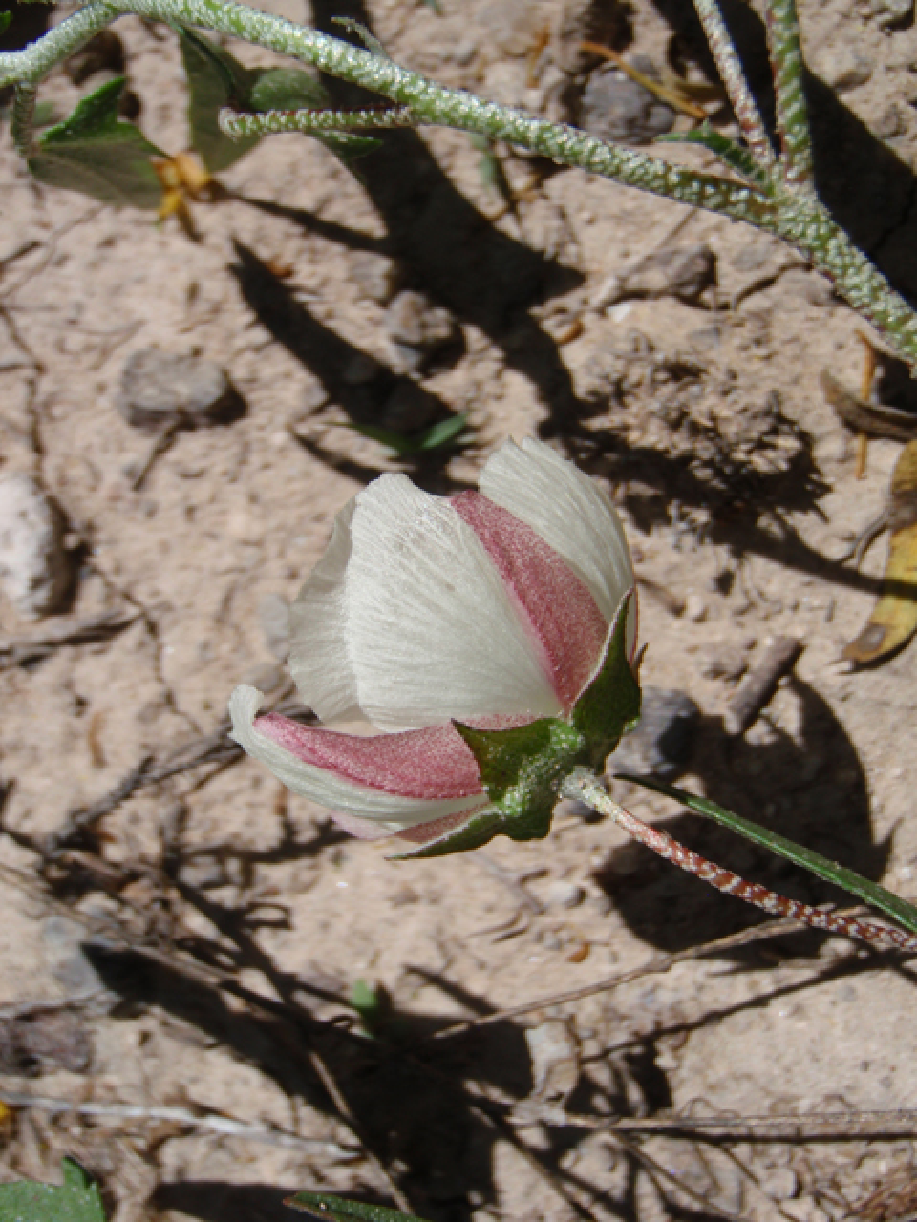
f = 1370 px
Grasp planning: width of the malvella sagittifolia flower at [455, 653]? 27 mm
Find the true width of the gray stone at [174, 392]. 6 mm
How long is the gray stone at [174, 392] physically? 11 mm
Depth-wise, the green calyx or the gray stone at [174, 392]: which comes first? The green calyx
